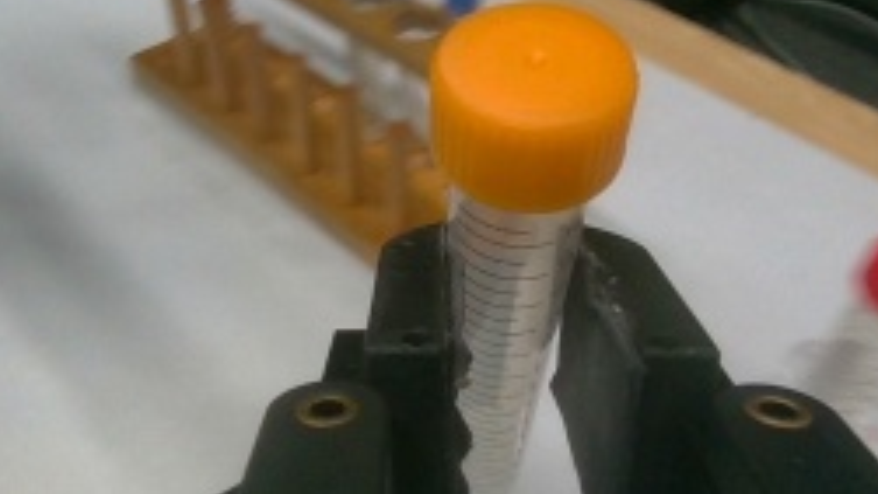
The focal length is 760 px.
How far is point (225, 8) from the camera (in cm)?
39.9
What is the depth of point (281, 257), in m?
0.326
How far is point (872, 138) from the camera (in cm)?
44.3
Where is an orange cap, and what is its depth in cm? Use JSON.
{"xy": [533, 75], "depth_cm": 6.3}
